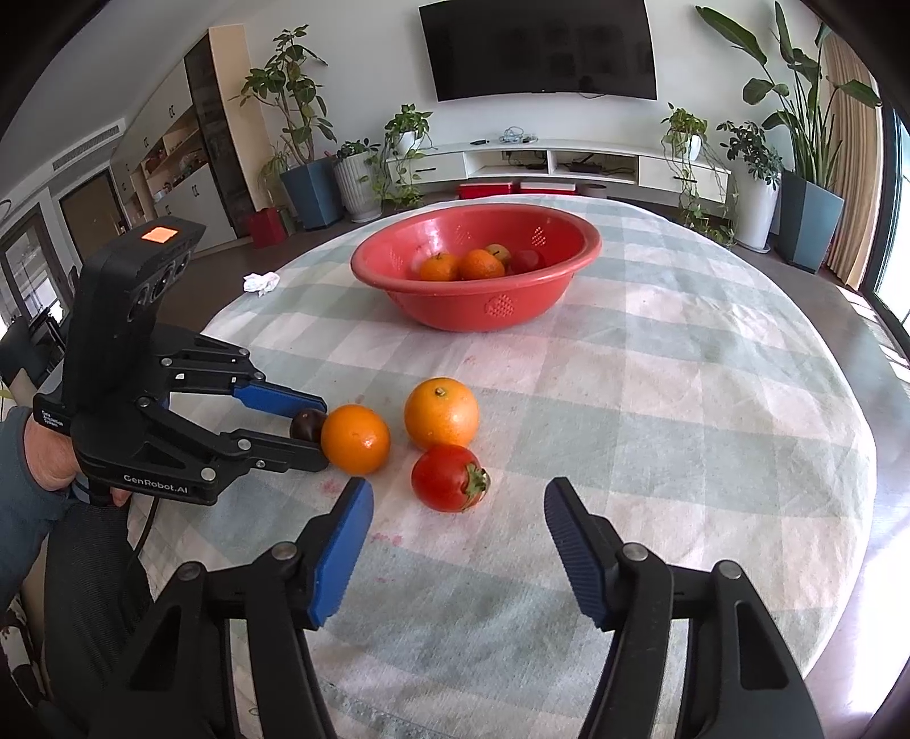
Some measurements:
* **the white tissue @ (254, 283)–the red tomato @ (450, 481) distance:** 0.378 m.
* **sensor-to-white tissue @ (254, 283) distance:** 0.368 m.
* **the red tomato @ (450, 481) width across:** 0.032 m.
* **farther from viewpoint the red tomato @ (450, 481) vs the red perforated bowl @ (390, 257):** The red perforated bowl.
